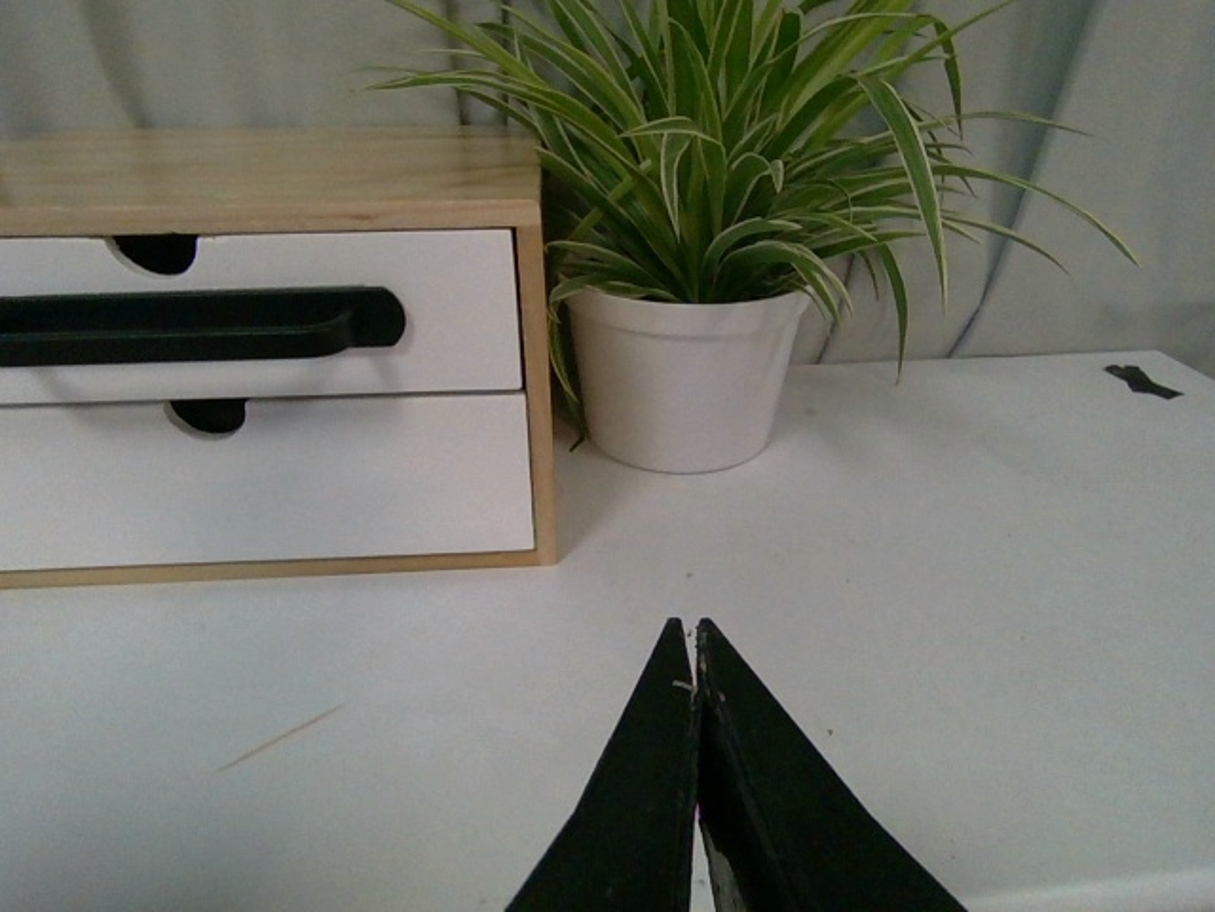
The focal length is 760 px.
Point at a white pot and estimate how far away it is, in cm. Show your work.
Position in the image: (680, 379)
Endpoints: (581, 381), (780, 383)
Span in pixels = sqrt((780 - 581)**2 + (383 - 381)**2) = 199 px
Physical span ~ 13.8 cm
Distance = focal length * physical span / span in pixels = 760 * 13.8 / 199 = 52.7 cm
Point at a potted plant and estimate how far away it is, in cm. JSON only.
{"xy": [735, 143], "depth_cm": 41.7}
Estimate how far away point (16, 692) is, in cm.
36.9
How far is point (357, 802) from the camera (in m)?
0.32
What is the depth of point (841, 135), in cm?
49.7
